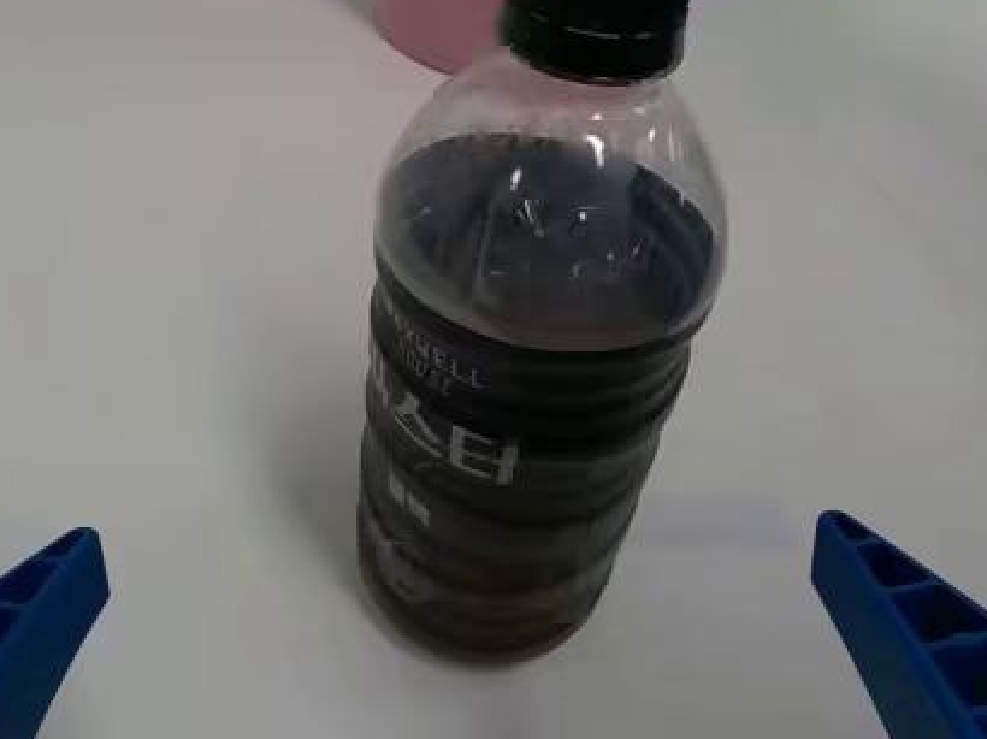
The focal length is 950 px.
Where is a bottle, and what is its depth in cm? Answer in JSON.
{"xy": [545, 258], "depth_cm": 16.0}
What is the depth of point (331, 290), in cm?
34.6
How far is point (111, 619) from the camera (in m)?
0.244
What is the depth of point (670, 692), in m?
0.242
